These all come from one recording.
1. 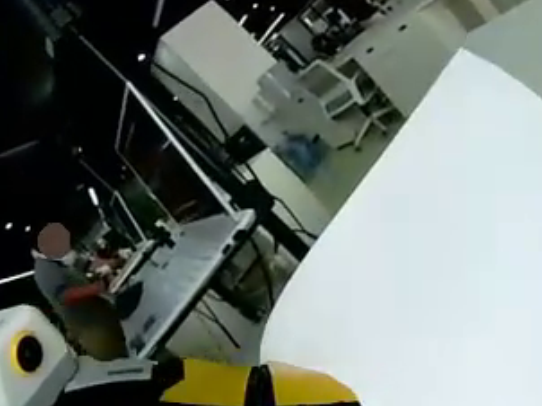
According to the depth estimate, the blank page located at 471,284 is 29 centimetres from the camera.
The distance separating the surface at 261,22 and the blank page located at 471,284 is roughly 569 centimetres.
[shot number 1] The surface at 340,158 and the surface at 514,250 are 345 centimetres apart.
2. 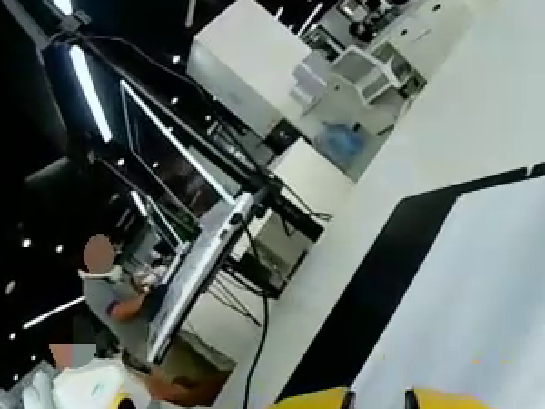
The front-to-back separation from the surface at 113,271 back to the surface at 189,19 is 190 centimetres.
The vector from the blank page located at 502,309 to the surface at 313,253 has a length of 40 centimetres.
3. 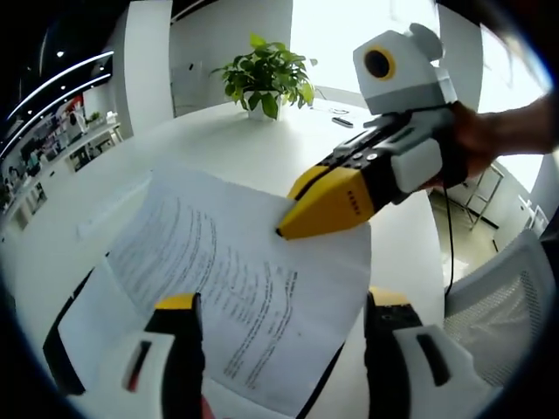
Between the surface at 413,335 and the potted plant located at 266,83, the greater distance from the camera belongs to the potted plant located at 266,83.
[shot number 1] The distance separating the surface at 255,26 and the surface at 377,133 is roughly 300 centimetres.
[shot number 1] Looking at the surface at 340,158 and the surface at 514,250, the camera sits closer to the surface at 514,250.
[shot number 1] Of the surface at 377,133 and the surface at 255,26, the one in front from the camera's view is the surface at 377,133.
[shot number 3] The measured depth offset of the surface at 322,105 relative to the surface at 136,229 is 96 centimetres.
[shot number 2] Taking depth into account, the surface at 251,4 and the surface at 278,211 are 472 centimetres apart.
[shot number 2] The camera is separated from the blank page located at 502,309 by 18 centimetres.
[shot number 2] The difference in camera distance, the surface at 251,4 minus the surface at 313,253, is 403 centimetres.
